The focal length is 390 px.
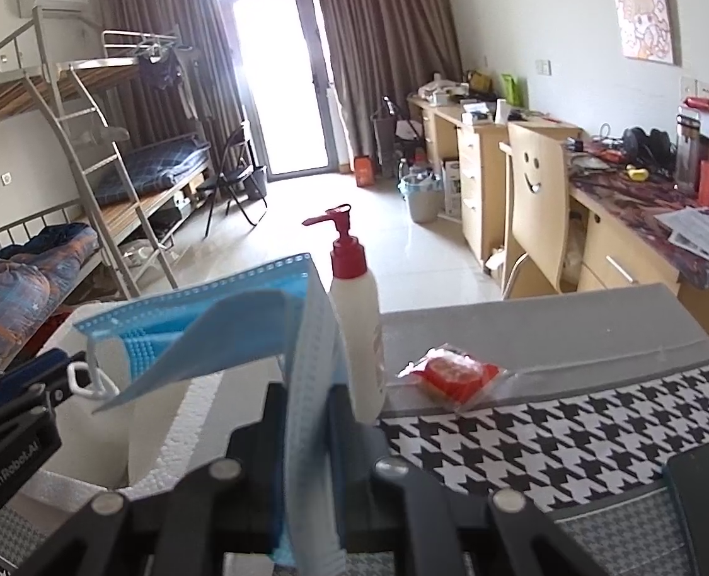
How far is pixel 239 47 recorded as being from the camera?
3071 millimetres

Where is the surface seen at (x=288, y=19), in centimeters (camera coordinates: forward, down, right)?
(298.3, -255.9, -54.2)

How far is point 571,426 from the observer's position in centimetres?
30.5

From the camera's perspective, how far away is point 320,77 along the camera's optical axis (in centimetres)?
330.1

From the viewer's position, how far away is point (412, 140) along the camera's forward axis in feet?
9.498

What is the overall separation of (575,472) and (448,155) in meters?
2.432

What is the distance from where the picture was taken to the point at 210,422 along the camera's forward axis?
6.66 inches

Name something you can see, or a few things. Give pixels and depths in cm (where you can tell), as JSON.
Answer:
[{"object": "pump bottle", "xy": [356, 321], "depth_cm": 29.0}, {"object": "dark phone", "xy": [708, 522]}, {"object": "small red packet", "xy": [453, 374], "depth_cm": 35.5}, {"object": "blue face mask", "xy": [242, 321], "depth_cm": 11.1}, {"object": "black-and-white houndstooth cloth", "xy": [589, 434], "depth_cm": 29.2}]

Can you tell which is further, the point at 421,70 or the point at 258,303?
the point at 421,70

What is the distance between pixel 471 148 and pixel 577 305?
146.7 cm

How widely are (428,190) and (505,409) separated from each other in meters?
2.259

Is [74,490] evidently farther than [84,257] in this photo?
No

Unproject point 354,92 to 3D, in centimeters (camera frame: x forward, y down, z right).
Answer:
(324.8, -180.2, 4.2)

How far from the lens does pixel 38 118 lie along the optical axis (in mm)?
2071

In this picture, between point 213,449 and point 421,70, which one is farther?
point 421,70

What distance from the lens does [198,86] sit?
3053 millimetres

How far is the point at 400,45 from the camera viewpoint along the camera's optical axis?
3.036 m

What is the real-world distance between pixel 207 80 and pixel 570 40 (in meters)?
3.079
